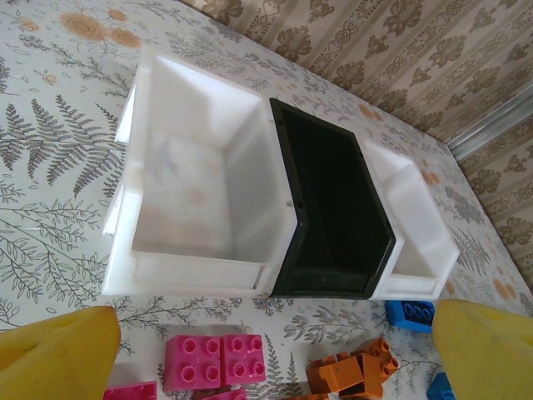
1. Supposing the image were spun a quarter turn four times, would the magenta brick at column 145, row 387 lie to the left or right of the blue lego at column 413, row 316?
Left
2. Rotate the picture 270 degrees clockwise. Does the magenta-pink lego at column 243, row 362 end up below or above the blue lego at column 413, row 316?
Below
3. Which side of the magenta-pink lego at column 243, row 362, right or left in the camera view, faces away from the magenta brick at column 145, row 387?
Right
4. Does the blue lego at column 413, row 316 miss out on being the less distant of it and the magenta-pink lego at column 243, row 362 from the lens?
Yes
